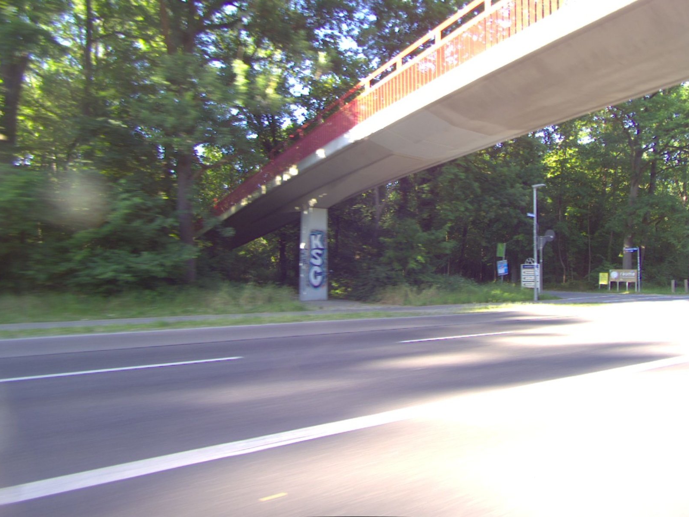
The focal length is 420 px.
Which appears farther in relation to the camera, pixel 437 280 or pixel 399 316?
pixel 437 280

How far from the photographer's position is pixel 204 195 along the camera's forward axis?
15764mm

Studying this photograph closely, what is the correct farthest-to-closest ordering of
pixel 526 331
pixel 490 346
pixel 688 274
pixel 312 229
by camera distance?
pixel 688 274, pixel 312 229, pixel 526 331, pixel 490 346

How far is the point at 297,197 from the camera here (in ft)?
65.1

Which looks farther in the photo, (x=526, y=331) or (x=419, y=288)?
(x=419, y=288)

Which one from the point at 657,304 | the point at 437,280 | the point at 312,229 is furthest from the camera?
the point at 437,280

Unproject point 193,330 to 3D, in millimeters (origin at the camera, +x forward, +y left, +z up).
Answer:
(8350, 2936, -1338)

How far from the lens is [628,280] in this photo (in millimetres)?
30166

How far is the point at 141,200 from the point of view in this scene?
1456 centimetres

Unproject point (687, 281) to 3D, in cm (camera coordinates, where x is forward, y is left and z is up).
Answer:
(3342, -2781, -176)

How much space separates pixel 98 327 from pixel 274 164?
11.5 meters

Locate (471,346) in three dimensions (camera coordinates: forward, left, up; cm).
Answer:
(735, -224, -147)

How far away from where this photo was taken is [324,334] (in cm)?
800

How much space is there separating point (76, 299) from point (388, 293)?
1134 cm

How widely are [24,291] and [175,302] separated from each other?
14.1ft

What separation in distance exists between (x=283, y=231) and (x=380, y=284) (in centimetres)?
1607

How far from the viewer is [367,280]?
19.9 metres

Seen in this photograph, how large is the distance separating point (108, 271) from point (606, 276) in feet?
97.0

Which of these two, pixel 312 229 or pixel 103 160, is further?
pixel 312 229

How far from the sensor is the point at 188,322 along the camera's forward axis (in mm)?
9541

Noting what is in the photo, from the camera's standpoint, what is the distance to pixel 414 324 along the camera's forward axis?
31.1 ft

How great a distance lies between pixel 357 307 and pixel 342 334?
5.73m

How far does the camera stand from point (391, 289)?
18561 millimetres
